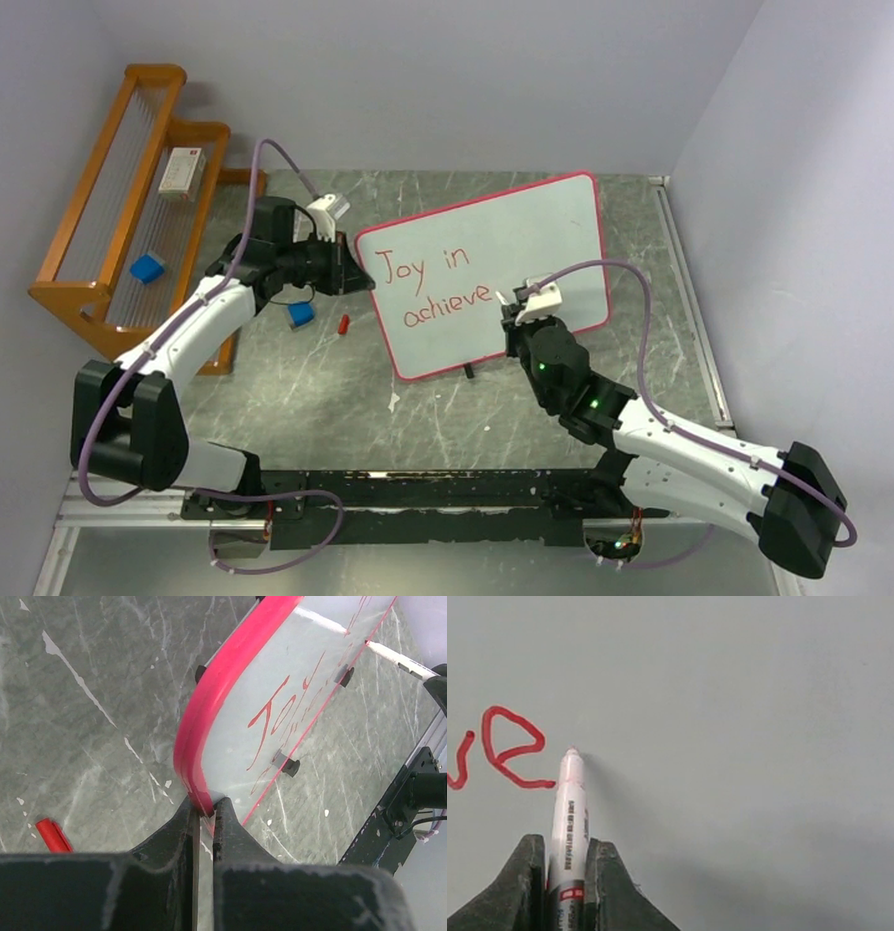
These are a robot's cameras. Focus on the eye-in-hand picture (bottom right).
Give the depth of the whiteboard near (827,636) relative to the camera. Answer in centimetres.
Roughly 19.1 cm from the viewpoint.

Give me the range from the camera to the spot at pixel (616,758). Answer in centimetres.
Maybe 20.5 cm.

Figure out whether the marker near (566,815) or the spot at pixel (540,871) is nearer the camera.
The spot at pixel (540,871) is nearer.

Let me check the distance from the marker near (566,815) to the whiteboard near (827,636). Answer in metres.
That's roughly 0.098 m.

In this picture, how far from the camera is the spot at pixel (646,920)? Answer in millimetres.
About 94 mm.

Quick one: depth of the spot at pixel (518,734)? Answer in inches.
Around 7.8 in.

